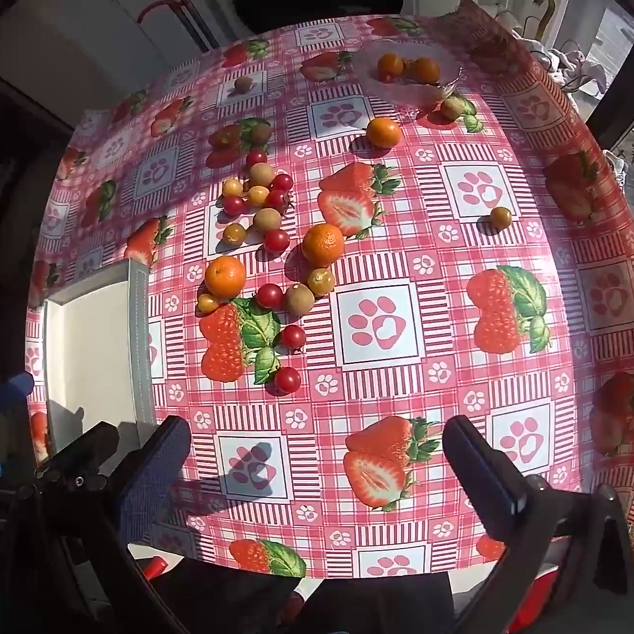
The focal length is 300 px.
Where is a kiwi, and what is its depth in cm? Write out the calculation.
Pixel: (299, 299)
Edges: (289, 314), (306, 287)
Size in the image = √((306 − 289)² + (314 − 287)²) = 32 px
Actual size ≈ 2.7 cm
Depth = focal length × actual size ÷ size in the image = 300 × 2.7 ÷ 32 = 25.3 cm
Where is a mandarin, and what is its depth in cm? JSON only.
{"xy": [225, 276], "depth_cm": 25.7}
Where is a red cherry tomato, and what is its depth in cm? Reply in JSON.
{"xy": [287, 379], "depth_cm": 24.8}
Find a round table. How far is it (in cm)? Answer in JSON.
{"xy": [420, 341], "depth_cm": 24.7}
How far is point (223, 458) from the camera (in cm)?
27.2
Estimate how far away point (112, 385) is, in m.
0.306
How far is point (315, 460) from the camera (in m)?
0.254
